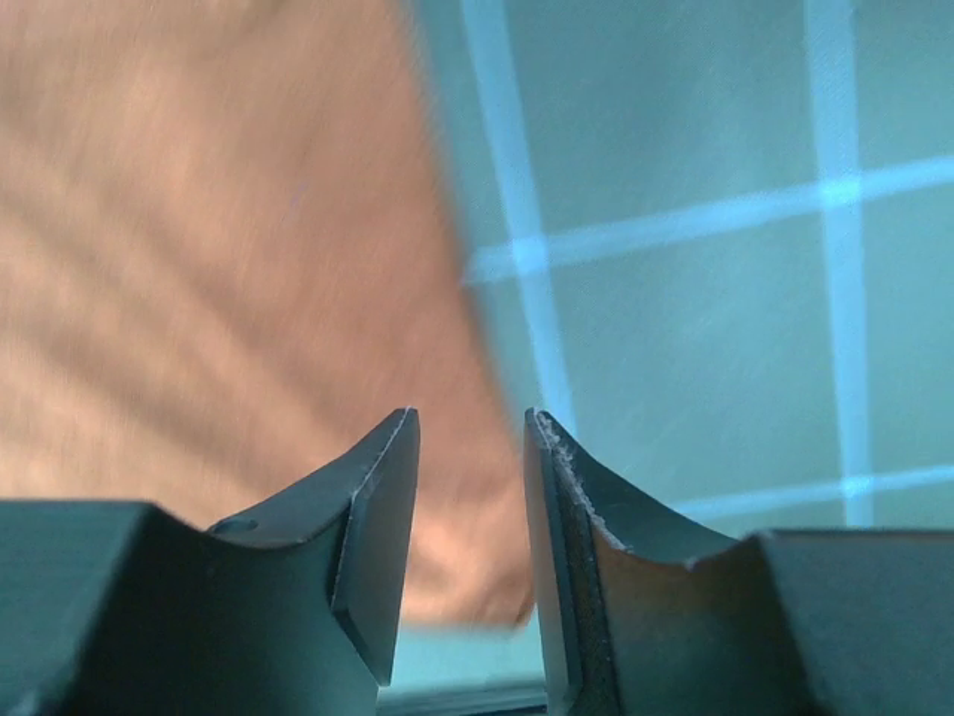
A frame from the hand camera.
* **left/right shift for the brown cloth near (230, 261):** Left 8.8 centimeters.
* **remaining stroke from the gripper tips to the brown cloth:** 8.0 centimeters.
